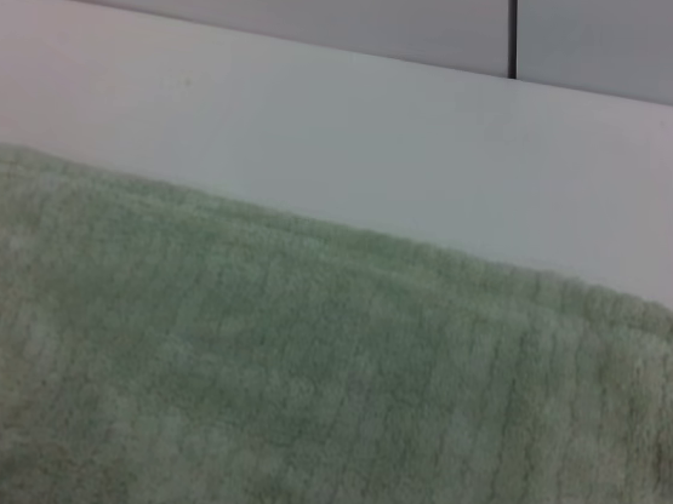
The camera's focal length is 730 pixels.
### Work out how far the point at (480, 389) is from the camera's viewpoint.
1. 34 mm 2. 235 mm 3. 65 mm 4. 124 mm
2

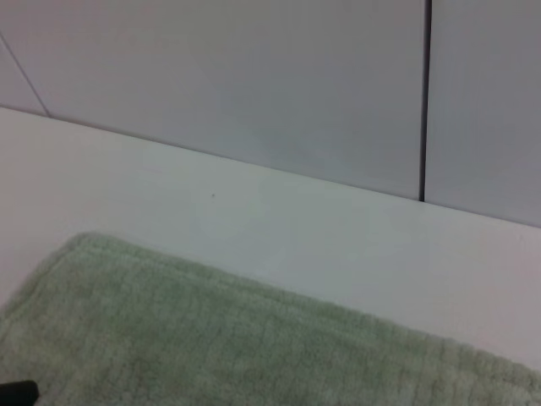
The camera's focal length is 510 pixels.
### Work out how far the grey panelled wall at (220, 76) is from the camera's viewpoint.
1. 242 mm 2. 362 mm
2

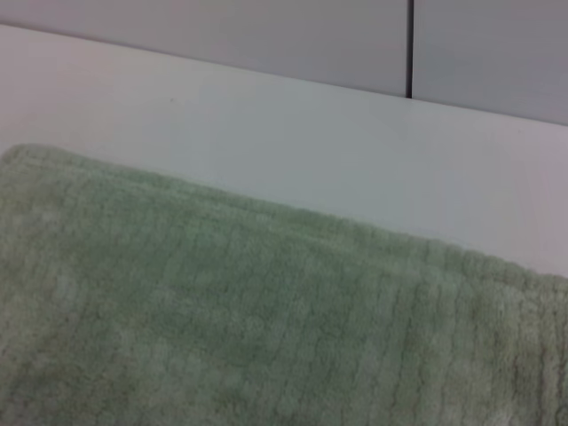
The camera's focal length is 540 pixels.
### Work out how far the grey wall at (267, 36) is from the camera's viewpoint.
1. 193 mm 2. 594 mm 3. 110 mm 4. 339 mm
4

